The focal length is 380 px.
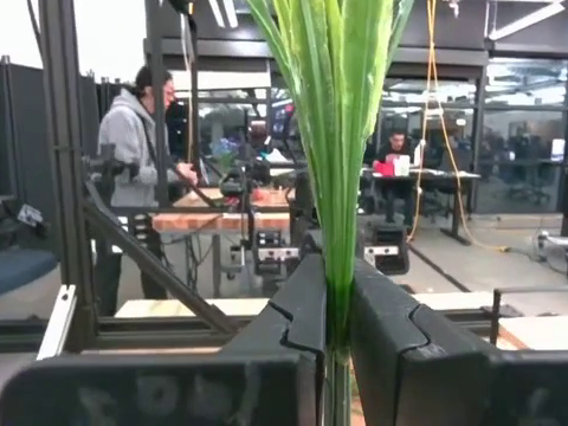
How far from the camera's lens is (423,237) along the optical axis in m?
3.882

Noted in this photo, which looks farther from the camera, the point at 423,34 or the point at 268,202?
the point at 423,34

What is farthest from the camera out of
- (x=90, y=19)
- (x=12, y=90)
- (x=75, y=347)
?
(x=90, y=19)

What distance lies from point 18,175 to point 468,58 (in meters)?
4.316

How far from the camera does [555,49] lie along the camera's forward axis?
12.799 feet

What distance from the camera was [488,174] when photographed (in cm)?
412.8

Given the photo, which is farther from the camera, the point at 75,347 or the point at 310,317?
the point at 75,347

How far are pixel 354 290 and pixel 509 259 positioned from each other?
372.6 centimetres

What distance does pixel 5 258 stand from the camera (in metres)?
2.139

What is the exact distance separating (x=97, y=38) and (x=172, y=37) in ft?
2.590

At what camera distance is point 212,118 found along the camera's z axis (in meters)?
3.871

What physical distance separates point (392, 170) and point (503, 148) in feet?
4.655

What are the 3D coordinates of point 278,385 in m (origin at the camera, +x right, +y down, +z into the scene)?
(0.000, 0.015, 0.034)

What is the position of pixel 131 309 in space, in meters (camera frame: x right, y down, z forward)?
(-0.277, 0.177, 0.722)

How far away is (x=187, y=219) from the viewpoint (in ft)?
5.102

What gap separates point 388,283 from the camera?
0.085 m

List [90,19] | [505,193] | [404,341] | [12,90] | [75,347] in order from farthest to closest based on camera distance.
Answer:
[505,193] > [90,19] > [12,90] > [75,347] > [404,341]

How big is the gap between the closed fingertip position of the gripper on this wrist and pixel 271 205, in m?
1.494

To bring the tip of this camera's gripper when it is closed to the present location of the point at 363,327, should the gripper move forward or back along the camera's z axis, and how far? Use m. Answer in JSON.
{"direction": "back", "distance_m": 0.029}

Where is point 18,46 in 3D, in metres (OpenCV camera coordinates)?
(-2.285, -1.433, 3.415)

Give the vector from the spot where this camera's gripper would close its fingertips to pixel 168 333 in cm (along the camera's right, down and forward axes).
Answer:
(-19.7, 17.1, 50.9)

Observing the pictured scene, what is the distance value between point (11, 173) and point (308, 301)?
3.728 metres

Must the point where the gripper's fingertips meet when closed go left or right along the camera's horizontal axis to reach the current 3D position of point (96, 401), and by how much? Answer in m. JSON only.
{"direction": "left", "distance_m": 0.033}

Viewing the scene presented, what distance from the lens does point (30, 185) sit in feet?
10.502

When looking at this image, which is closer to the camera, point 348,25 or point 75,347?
point 348,25

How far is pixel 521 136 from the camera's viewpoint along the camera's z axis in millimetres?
4057

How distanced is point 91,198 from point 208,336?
27.0 centimetres
